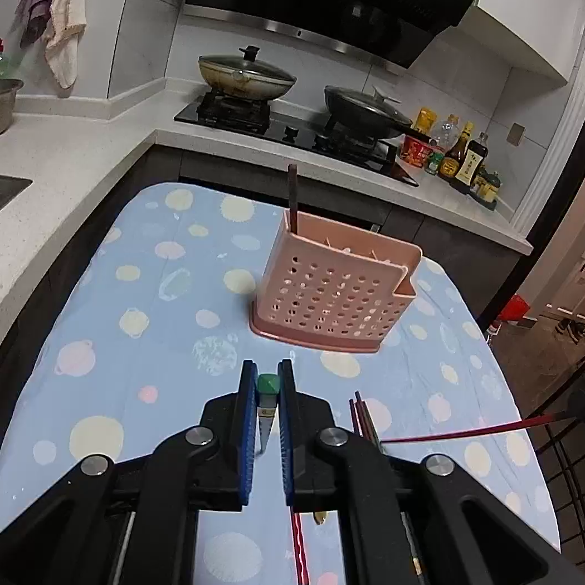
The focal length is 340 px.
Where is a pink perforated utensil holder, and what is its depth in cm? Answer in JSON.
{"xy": [336, 287], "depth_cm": 37.4}
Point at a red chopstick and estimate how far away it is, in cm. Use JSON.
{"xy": [295, 518], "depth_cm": 25.4}
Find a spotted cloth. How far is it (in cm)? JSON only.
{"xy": [150, 337], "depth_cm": 36.3}
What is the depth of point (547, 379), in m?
1.783
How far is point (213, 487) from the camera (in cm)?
6.2
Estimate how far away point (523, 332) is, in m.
2.147
